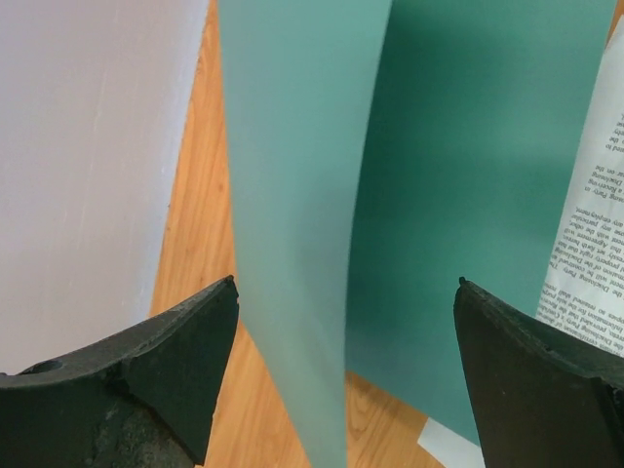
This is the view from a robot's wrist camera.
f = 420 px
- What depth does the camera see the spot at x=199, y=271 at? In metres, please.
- 0.480 m
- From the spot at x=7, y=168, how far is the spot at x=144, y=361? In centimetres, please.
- 44.0 cm
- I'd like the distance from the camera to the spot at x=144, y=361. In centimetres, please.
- 8.3 cm
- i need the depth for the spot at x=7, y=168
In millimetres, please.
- 428 mm
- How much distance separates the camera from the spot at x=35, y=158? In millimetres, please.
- 441 mm
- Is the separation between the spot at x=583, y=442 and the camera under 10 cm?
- Yes
